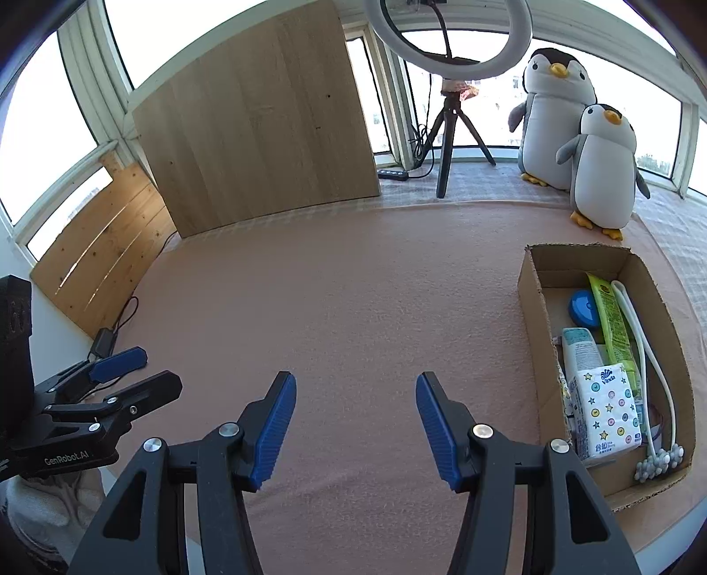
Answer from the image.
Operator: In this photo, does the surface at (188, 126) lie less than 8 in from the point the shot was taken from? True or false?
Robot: False.
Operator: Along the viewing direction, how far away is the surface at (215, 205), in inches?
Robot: The surface at (215, 205) is at a depth of 21.3 in.
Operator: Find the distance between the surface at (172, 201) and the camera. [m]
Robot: Seen from the camera, the surface at (172, 201) lies at a depth of 0.548 m.
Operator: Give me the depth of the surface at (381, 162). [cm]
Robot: The range from the camera to the surface at (381, 162) is 54.4 cm.
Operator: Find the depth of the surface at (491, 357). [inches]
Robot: The range from the camera to the surface at (491, 357) is 9.6 in.
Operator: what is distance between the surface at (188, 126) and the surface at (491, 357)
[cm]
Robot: distance from the surface at (188, 126) to the surface at (491, 357) is roughly 68.1 cm
